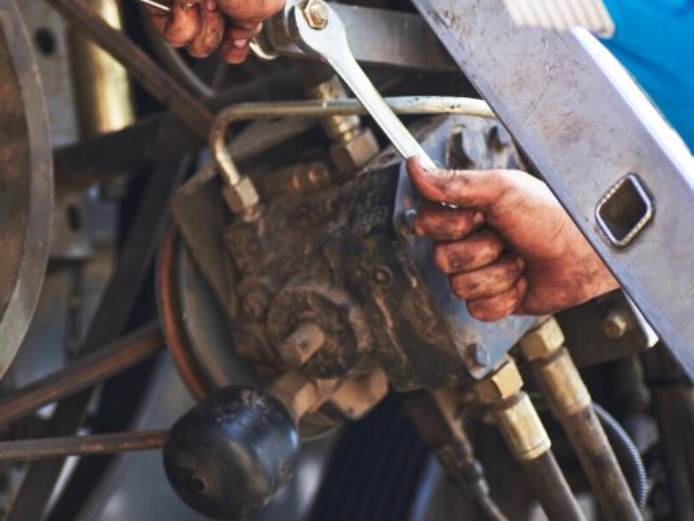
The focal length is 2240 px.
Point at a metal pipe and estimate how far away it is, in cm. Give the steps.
Location: (320, 114)
Edge pixels: (209, 135), (482, 100)
Apparent span = √((482 - 209)² + (135 - 100)²) = 275 px
Actual span ≈ 19.2 cm
Depth = focal length · actual span / apparent span = 2240 · 19.2 / 275 = 156.4 cm
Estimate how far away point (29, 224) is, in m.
1.539
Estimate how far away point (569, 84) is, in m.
1.271
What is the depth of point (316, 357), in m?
1.570
